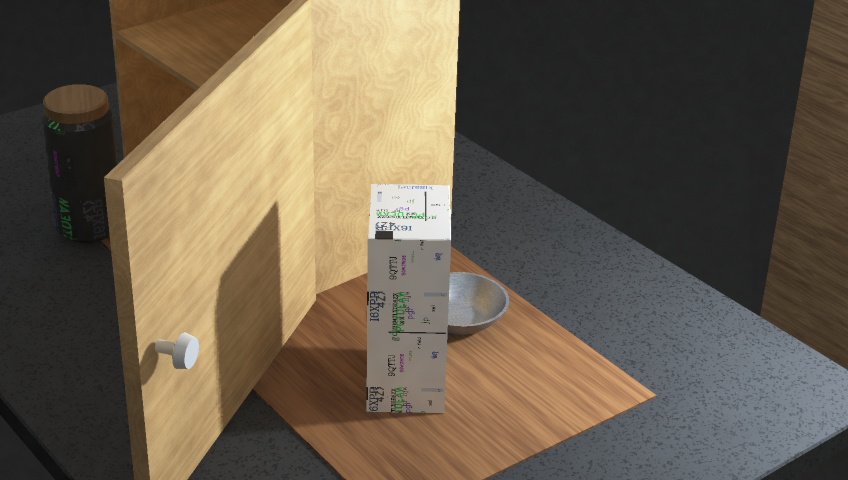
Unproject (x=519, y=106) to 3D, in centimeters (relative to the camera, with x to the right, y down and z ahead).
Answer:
(23.7, -33.2, 374.9)

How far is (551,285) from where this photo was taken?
150.0 centimetres

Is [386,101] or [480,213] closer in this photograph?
[386,101]

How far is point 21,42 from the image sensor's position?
3.996 m

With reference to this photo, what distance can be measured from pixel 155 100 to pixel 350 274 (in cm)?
34.5

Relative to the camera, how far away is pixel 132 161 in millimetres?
1046

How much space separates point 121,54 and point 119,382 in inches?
16.76

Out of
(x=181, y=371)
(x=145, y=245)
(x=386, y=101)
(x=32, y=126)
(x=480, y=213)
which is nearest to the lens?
(x=145, y=245)

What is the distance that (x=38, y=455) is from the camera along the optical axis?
129.2 cm

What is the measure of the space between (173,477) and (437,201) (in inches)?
12.40

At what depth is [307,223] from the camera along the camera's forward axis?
4.586 feet

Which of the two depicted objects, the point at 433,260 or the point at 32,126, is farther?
the point at 32,126

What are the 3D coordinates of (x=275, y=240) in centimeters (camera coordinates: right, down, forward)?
(-13.1, 0.0, 132.7)

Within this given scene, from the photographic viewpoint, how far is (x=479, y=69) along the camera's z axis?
3924 mm

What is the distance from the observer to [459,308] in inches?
57.12

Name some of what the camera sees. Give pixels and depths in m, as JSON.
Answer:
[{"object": "box", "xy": [407, 297], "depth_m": 1.254}, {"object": "bowl", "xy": [474, 303], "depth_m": 1.456}]

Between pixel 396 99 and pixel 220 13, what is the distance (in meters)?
0.315

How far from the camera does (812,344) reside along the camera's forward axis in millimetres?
2763
